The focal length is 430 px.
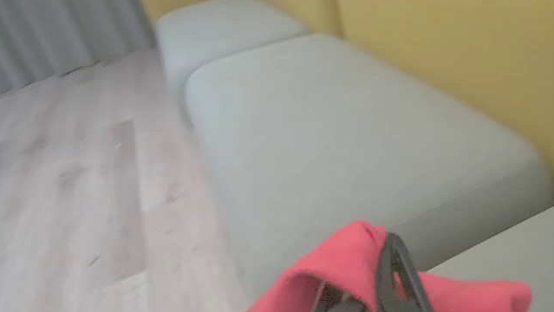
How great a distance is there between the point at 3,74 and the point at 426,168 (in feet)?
11.566

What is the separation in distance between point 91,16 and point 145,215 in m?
2.436

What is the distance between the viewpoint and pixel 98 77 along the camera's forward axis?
3.202 metres

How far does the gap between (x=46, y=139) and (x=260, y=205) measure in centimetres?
196.7

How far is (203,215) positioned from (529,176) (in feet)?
3.344

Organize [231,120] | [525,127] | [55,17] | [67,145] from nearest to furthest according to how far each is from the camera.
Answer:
[525,127] → [231,120] → [67,145] → [55,17]

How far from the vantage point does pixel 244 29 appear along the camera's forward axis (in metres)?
1.851

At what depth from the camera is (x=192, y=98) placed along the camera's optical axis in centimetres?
140.5

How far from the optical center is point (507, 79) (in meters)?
0.804

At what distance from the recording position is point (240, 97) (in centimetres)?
119.6

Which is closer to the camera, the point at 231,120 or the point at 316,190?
the point at 316,190

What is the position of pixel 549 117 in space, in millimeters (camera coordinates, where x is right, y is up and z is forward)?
(502, 79, 719)

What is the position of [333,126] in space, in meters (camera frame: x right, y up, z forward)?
(0.119, 0.062, 0.908)

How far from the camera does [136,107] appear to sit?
2.494 m

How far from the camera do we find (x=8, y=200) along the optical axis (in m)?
1.901

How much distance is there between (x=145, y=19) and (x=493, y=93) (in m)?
3.180

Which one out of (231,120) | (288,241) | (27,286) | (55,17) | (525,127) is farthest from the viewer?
(55,17)

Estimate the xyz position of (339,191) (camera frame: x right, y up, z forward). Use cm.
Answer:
(10.5, -6.0, 71.7)

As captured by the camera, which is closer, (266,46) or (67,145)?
(266,46)

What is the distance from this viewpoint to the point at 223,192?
2.990 ft

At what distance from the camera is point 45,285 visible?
133.4cm

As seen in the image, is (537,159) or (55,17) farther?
(55,17)

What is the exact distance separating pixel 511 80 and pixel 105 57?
10.950 feet
